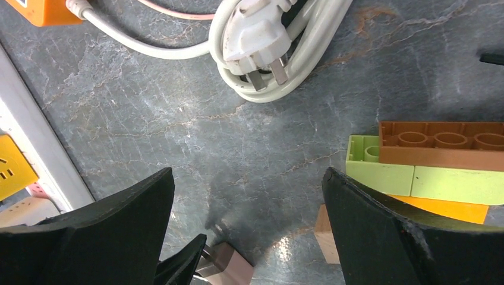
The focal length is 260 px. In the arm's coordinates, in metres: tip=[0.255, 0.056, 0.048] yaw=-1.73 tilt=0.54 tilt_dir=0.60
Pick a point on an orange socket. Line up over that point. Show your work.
Orange socket: pixel (56, 17)
Spot straight below the gripper: (271, 139)
Gap right in the image ≈ -0.153 m
Gap up in the image ≈ 0.078 m
Image right, in the arm's axes = (cos(yaw), sin(yaw)) = (cos(-1.73), sin(-1.73)) = (-0.159, -0.987)
Image up, in the arm's axes = (-sin(yaw), cos(yaw)) = (0.987, -0.159)
Move = gap right * image right + gap up * image up = -0.153 * (-0.159, -0.987) + 0.078 * (0.987, -0.159) = (0.101, 0.139) m
Target = tip + move = (0.255, 0.056) + (0.101, 0.139) = (0.356, 0.195) m
Distance to move = sqrt(0.101^2 + 0.139^2) = 0.172 m
Already lined up (within 0.02 m)? 0.172 >= 0.02, so no
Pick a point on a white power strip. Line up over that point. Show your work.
White power strip: pixel (23, 122)
Spot straight below the gripper: (271, 139)
Gap right in the image ≈ -0.263 m
Gap up in the image ≈ -0.021 m (measured parallel to the ground, though from here the point appears above the landing spot)
Image right, in the arm's axes = (cos(yaw), sin(yaw)) = (cos(-1.73), sin(-1.73)) = (-0.159, -0.987)
Image up, in the arm's axes = (-sin(yaw), cos(yaw)) = (0.987, -0.159)
Move = gap right * image right + gap up * image up = -0.263 * (-0.159, -0.987) + (-0.021) * (0.987, -0.159) = (0.021, 0.263) m
Target = tip + move = (0.255, 0.056) + (0.021, 0.263) = (0.276, 0.319) m
Distance to move = sqrt(0.021^2 + 0.263^2) = 0.264 m
Already lined up (within 0.02 m)? 0.264 >= 0.02, so no
